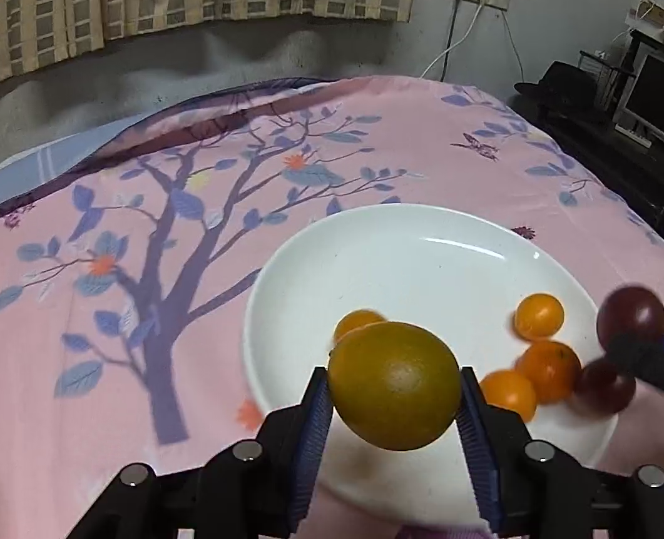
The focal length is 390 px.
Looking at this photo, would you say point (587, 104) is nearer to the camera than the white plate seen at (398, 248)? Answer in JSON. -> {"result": false}
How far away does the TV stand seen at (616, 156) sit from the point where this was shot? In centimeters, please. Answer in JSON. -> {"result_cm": 85.3}
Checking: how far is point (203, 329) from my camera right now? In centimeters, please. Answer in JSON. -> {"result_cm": 25.8}
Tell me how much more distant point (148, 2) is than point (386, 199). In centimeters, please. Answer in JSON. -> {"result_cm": 26.6}
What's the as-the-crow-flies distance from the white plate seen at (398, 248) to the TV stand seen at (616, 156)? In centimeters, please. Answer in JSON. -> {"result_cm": 97.9}
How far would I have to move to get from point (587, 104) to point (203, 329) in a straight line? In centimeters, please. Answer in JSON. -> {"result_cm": 128.8}
